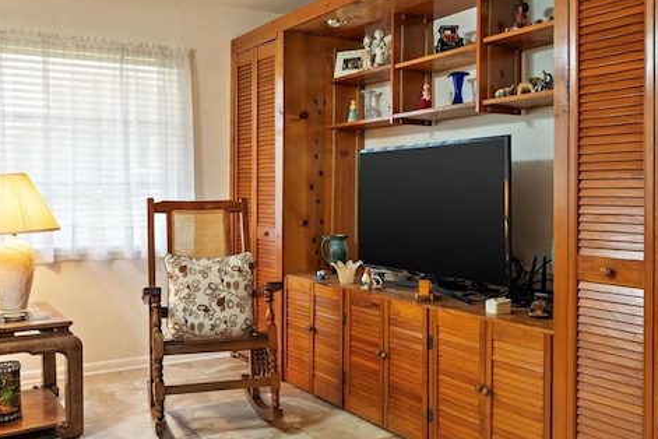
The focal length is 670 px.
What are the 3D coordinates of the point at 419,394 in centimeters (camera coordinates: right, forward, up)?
(39, 293, -76)

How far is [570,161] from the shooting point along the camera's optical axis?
230cm

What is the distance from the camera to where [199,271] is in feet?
10.7

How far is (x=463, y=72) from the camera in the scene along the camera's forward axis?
3.33 meters

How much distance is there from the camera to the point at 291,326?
3870 mm

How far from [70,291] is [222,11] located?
2.07m

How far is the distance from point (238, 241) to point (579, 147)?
7.54ft

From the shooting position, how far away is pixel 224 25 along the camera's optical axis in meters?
4.47

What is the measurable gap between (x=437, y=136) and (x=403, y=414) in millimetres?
1472

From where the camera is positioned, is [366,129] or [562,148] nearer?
[562,148]

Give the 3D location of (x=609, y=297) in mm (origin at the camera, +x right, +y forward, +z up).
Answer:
(902, 2183, -249)

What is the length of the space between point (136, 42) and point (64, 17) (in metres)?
0.44

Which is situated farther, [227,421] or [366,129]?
[366,129]

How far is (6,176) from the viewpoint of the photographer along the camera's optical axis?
3.13m

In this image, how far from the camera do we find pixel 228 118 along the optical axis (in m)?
4.54

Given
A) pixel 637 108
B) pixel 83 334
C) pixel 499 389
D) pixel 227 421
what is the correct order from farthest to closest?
pixel 83 334 > pixel 227 421 > pixel 499 389 > pixel 637 108

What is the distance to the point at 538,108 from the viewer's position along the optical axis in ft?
9.94

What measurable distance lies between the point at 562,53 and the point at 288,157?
195 centimetres

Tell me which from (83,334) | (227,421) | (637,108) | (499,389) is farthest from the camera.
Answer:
(83,334)

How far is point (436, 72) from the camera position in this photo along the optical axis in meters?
3.55

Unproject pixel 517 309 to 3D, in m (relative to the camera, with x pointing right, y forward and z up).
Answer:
(0.76, 2.73, -0.36)

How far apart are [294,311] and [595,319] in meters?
1.95

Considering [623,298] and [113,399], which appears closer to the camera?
[623,298]
